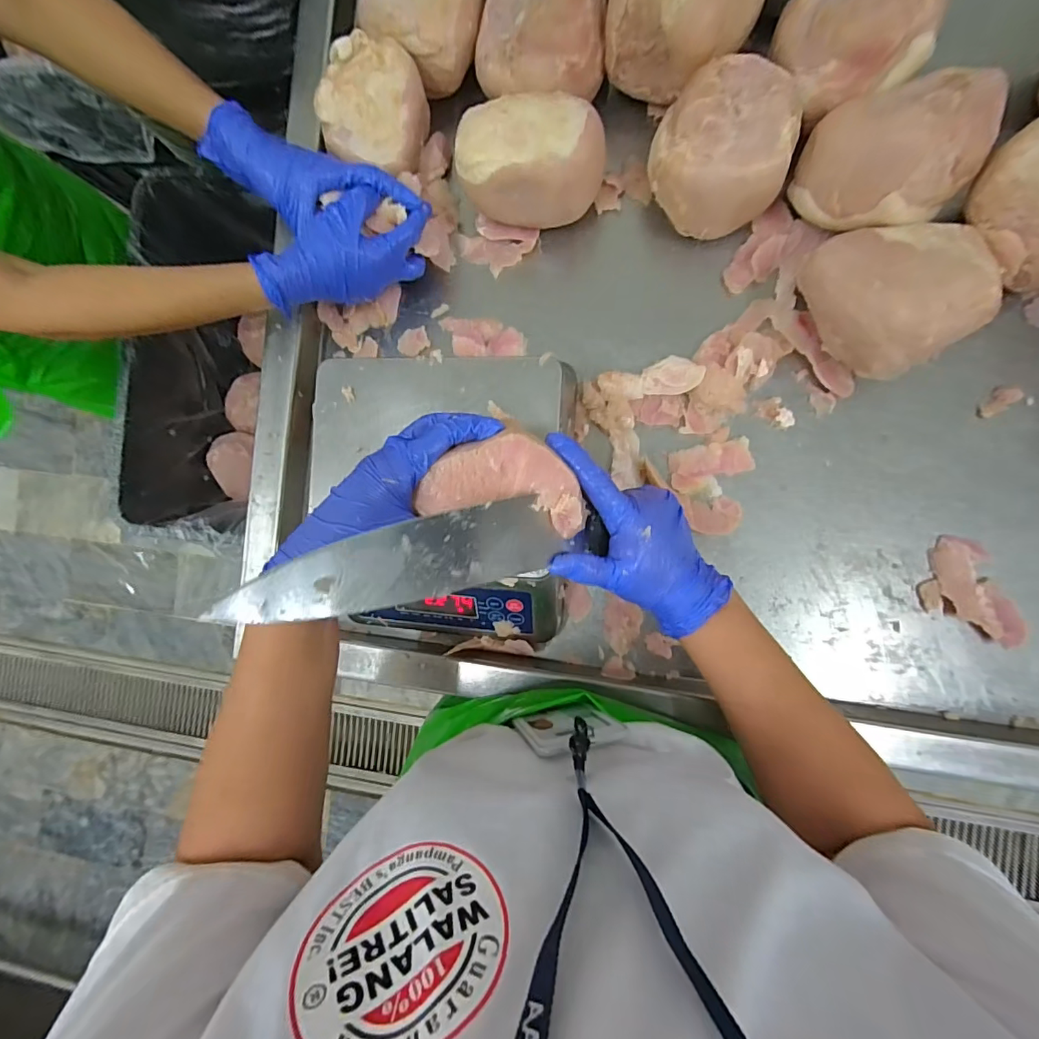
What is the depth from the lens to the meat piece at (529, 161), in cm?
48.5
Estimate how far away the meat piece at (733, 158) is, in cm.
47.1
